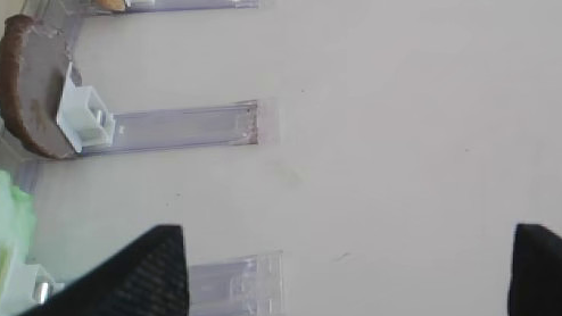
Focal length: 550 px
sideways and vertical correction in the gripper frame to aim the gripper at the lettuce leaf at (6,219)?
Left 17.9 cm and down 7.6 cm
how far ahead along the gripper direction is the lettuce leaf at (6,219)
Roughly 15.6 cm
